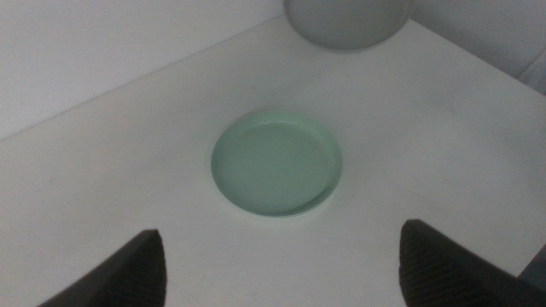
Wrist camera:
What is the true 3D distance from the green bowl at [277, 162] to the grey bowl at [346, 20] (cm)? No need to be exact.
That's roughly 39cm.

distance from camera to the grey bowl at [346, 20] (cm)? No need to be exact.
It's about 80cm away.

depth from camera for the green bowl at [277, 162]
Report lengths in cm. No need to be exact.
It's roughly 57cm from the lens.

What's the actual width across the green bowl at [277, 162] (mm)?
Around 189mm across.

